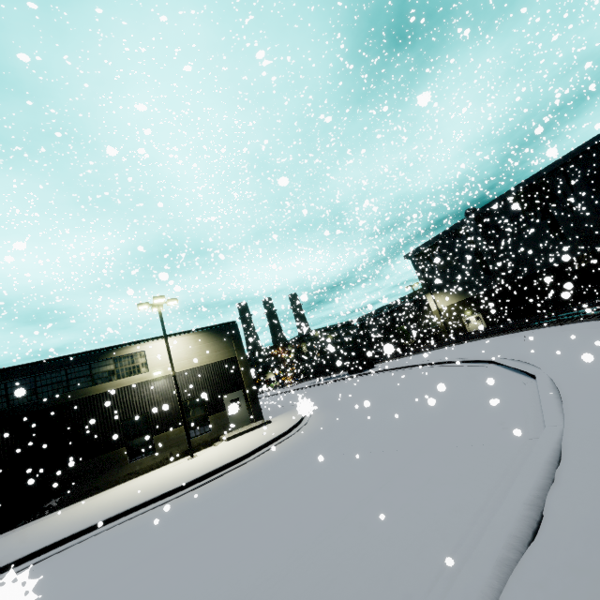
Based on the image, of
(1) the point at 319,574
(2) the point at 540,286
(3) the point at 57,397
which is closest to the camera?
(1) the point at 319,574

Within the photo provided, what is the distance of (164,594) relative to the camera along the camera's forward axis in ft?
17.6

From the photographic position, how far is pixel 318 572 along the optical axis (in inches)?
185

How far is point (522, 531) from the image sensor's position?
3.79 metres

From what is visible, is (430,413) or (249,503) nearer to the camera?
(249,503)

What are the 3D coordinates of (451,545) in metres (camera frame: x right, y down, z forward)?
(2.21, 3.57, 4.37)

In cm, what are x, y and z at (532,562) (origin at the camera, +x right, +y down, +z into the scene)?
(258, 290, 332)

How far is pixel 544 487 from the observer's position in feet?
14.8

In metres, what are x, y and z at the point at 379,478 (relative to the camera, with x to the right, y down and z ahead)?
(1.94, 4.36, 7.33)

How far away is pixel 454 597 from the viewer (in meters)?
3.16

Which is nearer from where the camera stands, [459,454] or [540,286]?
[459,454]

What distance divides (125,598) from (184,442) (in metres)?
14.9

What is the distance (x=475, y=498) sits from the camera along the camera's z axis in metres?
5.29

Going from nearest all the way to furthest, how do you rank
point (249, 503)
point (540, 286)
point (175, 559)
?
1. point (175, 559)
2. point (249, 503)
3. point (540, 286)

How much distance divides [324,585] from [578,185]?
45177 millimetres

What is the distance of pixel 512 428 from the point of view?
25.1ft

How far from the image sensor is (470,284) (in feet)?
147

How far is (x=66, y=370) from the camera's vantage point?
18.1m

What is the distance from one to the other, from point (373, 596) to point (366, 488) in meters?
3.21

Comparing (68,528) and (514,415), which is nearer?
(514,415)

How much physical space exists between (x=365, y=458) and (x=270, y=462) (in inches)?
183

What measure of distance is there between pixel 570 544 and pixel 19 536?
58.2 ft

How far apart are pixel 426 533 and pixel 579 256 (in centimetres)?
4208
